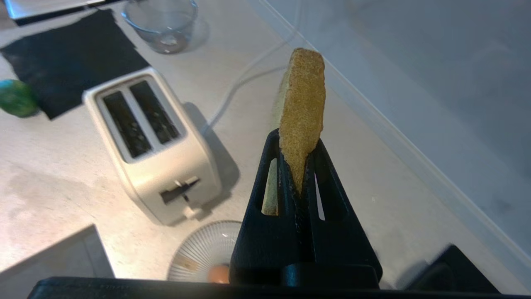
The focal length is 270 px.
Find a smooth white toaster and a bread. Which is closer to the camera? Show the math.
Smooth white toaster: at (157, 148), depth ≈ 38.4 cm
Bread: at (301, 91), depth ≈ 11.6 cm
Comparison: 11.6 < 38.4
Answer: bread
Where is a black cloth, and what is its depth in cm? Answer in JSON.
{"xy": [69, 58], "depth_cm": 67.2}
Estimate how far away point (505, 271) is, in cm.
49.9
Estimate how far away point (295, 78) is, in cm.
11.9
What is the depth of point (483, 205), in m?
0.51
